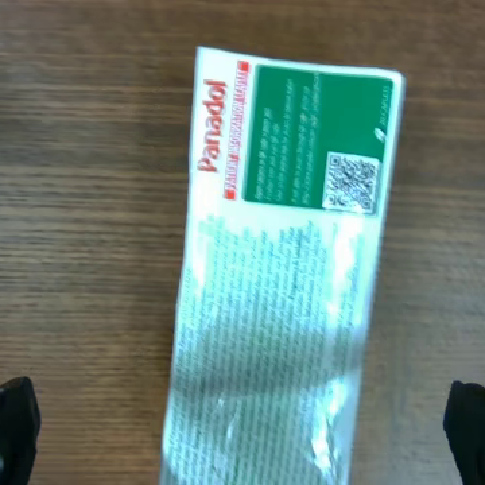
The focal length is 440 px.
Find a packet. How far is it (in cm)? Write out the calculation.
Pixel: (291, 155)
Endpoints: (183, 266), (374, 283)
Apparent size = √((374 - 183)² + (283 - 266)²) = 192 px
True size ≈ 4.9 cm
Distance from the camera = focal length × true size / apparent size = 440 × 4.9 / 192 = 11.2 cm
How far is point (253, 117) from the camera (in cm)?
10.9
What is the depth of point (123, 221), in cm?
13.5
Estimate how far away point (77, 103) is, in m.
0.13
